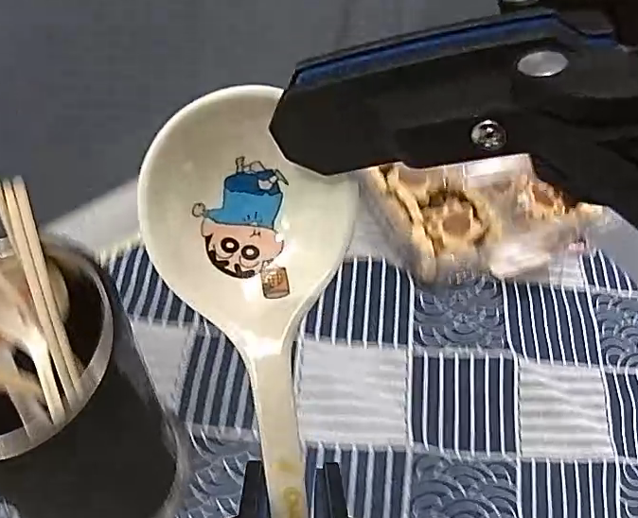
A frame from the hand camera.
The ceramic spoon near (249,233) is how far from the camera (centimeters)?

Maybe 11.9 centimeters.

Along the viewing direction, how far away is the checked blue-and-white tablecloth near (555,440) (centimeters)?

The camera is 35.0 centimeters from the checked blue-and-white tablecloth near (555,440).

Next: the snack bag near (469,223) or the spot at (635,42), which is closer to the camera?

I'd say the spot at (635,42).

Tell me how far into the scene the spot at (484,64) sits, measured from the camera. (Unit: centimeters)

Somewhere near 8.1 centimeters.

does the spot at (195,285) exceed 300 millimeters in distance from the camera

No

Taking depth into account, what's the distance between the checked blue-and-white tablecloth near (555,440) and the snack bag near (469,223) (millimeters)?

Best guess: 164 millimeters.

